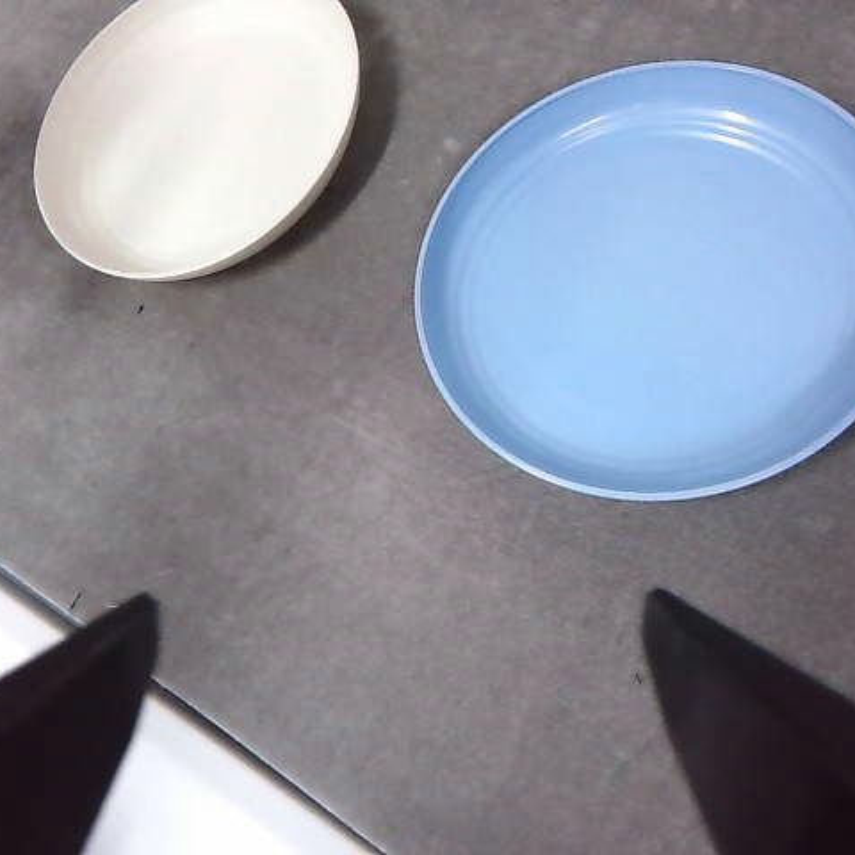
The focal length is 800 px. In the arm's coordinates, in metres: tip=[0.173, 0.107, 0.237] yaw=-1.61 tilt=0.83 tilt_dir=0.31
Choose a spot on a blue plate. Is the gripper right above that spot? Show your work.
Blue plate: pixel (672, 275)
Spot straight below the gripper: (593, 704)
Gap right in the picture ~ 0.049 m
Gap up in the picture ~ 0.177 m
Picture right, in the arm's axes = (cos(yaw), sin(yaw)) = (cos(-1.61), sin(-1.61)) = (-0.039, -0.999)
Picture up, in the arm's axes = (-sin(yaw), cos(yaw)) = (0.999, -0.039)
Move = gap right * picture right + gap up * picture up = 0.049 * (-0.039, -0.999) + 0.177 * (0.999, -0.039) = (0.175, -0.056) m
Target = tip + move = (0.173, 0.107) + (0.175, -0.056) = (0.348, 0.051) m
Distance to move = sqrt(0.175**2 + (-0.056)**2) = 0.184 m
Lined up (within 0.02 m)? 0.184 >= 0.02, so no
